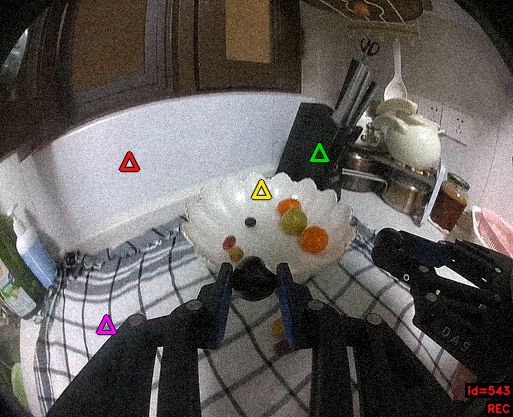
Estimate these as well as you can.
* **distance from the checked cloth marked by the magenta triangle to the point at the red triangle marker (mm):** 287
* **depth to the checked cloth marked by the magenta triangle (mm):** 200
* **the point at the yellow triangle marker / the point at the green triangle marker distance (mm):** 148
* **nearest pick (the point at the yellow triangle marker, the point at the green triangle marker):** point at the green triangle marker
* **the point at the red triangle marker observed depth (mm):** 306
